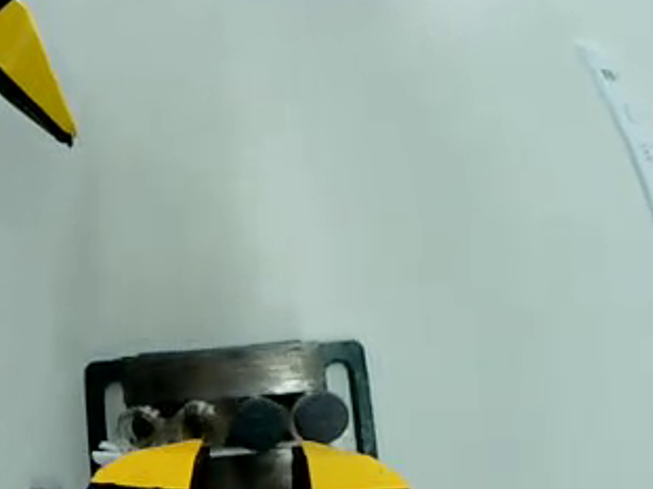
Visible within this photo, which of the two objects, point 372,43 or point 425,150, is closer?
point 425,150

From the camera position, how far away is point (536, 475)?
0.217 m

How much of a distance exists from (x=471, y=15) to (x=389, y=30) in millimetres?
91

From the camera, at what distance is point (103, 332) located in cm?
20.1

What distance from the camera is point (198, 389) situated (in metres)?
0.161

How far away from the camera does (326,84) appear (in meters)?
0.277

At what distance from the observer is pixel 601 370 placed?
24.6 cm

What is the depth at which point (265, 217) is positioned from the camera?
238mm

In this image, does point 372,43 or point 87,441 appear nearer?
point 87,441

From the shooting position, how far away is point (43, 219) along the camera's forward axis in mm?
213

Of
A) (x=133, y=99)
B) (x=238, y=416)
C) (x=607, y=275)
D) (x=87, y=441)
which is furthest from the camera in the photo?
(x=607, y=275)

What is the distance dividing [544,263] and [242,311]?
189 mm

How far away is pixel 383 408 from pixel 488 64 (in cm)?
26.2

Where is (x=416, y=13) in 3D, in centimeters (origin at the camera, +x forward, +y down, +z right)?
(32.1, -18.2, 8.0)

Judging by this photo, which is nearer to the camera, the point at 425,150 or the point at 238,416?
the point at 238,416

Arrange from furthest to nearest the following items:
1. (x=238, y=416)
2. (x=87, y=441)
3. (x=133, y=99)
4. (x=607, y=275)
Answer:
(x=607, y=275) → (x=133, y=99) → (x=87, y=441) → (x=238, y=416)

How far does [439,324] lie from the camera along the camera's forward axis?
0.775 ft

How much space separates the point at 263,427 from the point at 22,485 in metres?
0.145

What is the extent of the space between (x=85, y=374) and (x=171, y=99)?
0.170m

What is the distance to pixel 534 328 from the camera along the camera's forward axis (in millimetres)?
246

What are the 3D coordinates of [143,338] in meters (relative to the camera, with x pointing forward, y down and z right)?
(0.204, 0.048, -0.089)

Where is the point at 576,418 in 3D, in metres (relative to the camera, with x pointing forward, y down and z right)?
(0.232, 0.106, 0.160)

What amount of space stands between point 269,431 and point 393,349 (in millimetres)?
101
